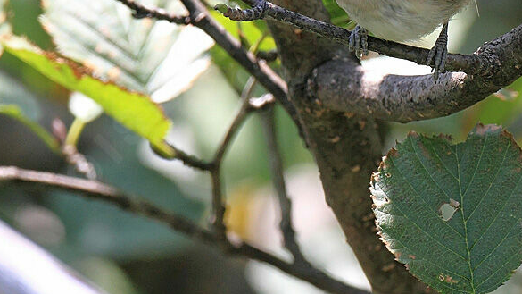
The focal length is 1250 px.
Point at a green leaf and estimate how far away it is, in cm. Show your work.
Location: (457, 209)
Endpoints: (428, 136), (487, 291)
Size in pixels = sqrt((487 - 428)**2 + (291 - 136)**2) = 166 px
Physical size ~ 5.9 cm
Distance from the camera = focal length * physical size / size in pixels = 1250 * 5.9 / 166 = 44.4 cm
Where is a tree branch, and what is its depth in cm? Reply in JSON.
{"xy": [459, 87], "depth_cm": 42.5}
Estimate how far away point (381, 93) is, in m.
0.449
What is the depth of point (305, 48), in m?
0.480
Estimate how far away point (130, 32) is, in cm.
56.8
